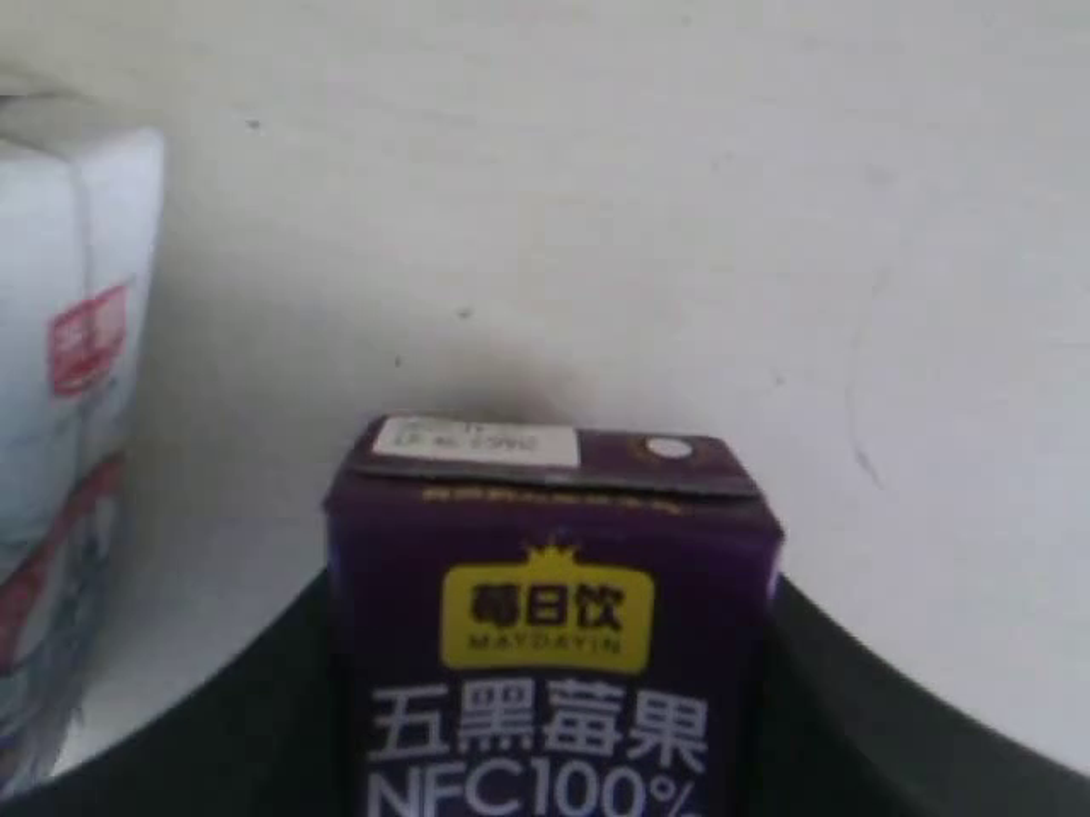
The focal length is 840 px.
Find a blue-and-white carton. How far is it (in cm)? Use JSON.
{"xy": [68, 428], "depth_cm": 9.4}
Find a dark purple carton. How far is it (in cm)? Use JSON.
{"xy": [554, 666], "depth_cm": 8.8}
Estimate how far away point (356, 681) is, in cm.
8.7
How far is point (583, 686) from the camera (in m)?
0.079
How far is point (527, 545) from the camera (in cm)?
8.5
